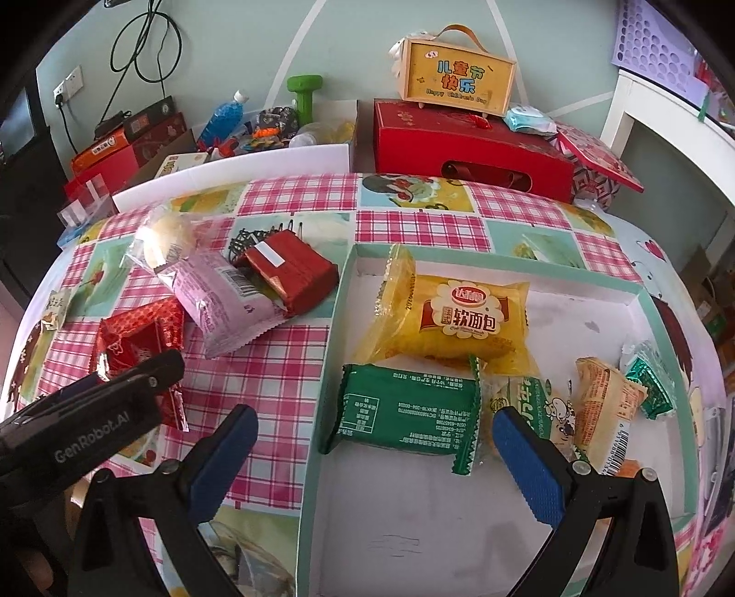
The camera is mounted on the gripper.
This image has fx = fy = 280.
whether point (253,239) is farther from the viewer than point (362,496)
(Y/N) Y
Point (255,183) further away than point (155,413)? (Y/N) Y
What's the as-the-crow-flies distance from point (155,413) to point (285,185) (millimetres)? about 266 millimeters
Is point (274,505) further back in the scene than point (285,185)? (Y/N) N
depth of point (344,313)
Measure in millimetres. about 178 millimeters
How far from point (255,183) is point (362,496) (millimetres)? about 319 millimeters
